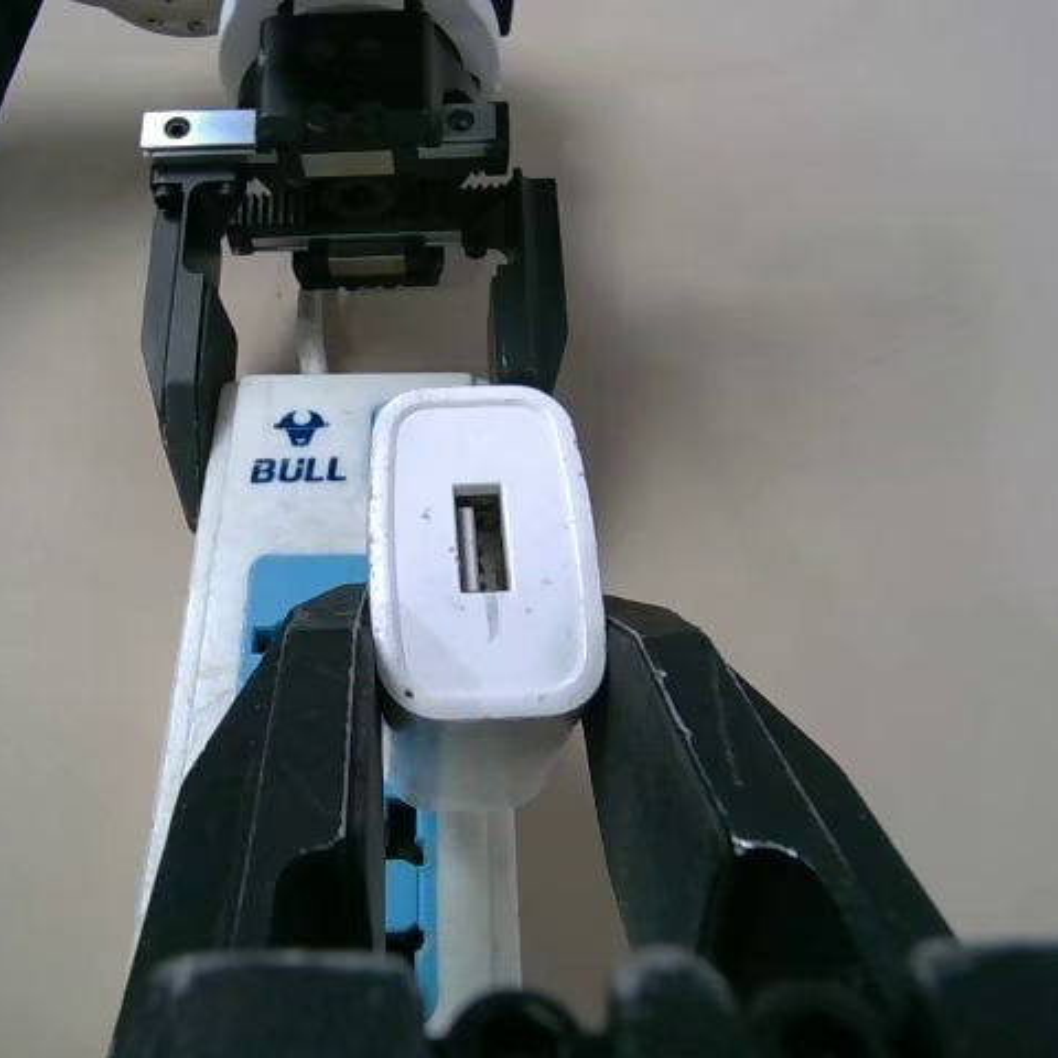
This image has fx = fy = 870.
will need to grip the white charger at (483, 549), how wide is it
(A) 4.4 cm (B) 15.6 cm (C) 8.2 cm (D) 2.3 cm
(D) 2.3 cm

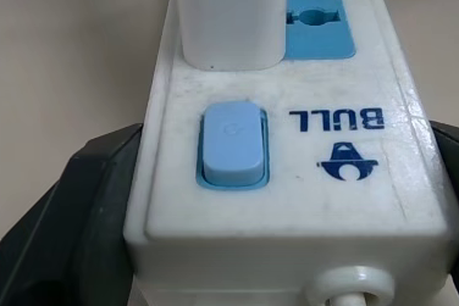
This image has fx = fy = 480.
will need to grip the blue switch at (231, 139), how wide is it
1.1 cm

